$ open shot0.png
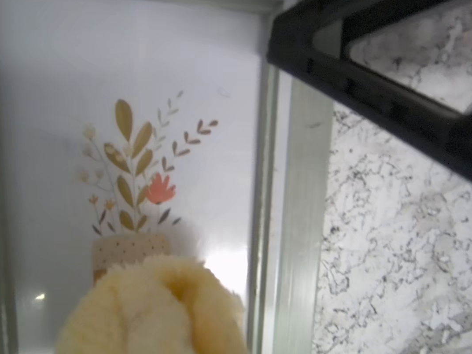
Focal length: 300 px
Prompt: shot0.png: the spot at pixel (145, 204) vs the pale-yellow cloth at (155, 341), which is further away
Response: The spot at pixel (145, 204)

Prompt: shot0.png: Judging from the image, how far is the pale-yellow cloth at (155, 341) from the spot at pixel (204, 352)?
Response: 0.5 inches

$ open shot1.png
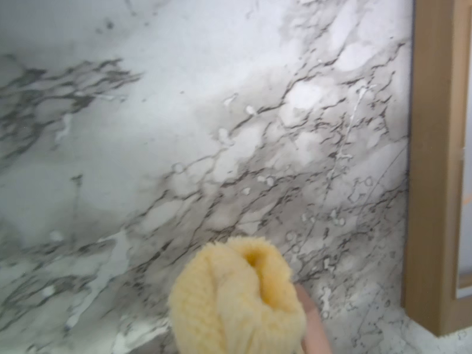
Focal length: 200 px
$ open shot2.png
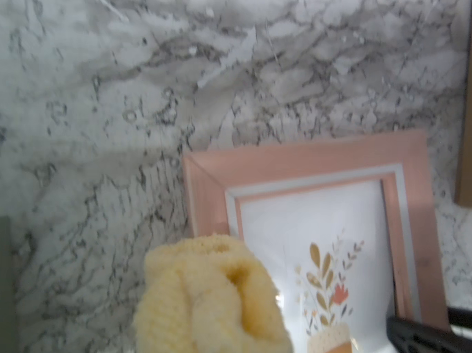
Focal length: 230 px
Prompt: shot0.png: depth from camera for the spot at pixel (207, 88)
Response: 4.7 inches

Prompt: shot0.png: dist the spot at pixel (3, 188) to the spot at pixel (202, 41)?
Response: 3.6 inches

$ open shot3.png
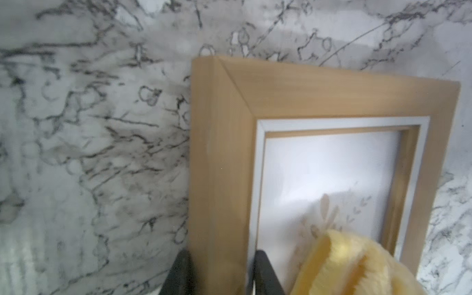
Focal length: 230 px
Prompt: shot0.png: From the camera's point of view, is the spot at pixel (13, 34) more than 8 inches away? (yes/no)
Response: No

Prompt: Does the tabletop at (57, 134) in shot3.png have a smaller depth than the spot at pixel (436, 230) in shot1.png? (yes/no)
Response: Yes

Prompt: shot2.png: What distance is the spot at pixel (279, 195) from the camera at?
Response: 4.9 inches

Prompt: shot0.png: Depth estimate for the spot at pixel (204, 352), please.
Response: 2.7 inches

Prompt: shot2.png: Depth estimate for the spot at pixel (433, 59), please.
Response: 6.7 inches

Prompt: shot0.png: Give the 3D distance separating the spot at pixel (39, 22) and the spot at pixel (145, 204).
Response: 2.9 inches

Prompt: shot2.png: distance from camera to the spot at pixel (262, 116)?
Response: 5.3 inches

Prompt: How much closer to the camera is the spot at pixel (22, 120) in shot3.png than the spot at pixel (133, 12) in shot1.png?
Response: 1.1 inches

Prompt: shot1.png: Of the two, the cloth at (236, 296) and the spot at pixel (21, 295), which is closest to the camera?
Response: The cloth at (236, 296)

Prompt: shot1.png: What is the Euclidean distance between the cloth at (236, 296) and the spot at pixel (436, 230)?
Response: 4.9 inches

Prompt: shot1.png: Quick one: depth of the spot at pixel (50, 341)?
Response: 3.7 inches

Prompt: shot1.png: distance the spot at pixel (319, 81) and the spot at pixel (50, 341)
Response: 6.8 inches

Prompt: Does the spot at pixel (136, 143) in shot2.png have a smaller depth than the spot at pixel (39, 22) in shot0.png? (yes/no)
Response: No

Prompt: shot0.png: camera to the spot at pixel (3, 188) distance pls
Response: 3.6 inches

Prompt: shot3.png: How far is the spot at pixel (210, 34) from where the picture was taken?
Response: 3.1 inches

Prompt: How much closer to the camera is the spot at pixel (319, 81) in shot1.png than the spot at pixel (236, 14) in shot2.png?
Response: 1.1 inches

